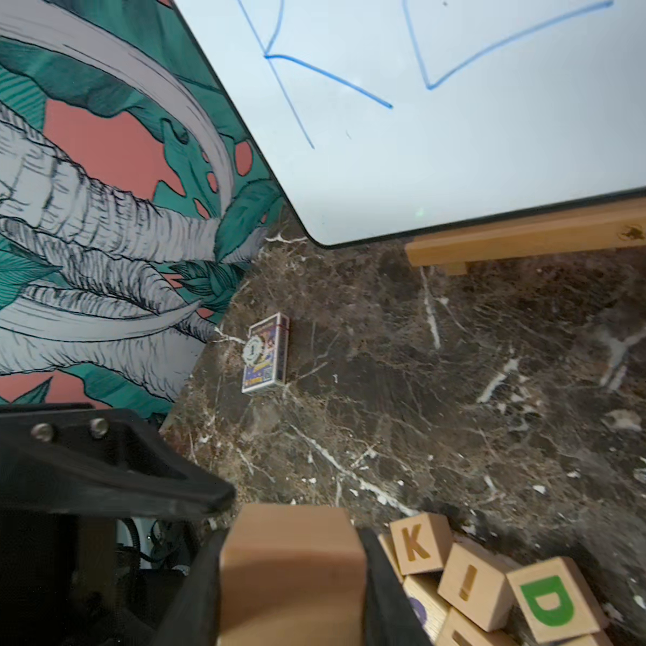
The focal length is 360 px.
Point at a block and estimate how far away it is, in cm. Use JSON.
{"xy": [292, 559], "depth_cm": 7.5}
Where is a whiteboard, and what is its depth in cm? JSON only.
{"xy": [425, 113], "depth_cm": 23.1}
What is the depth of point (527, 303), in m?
0.268
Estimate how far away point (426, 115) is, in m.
0.231
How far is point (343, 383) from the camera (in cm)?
36.6
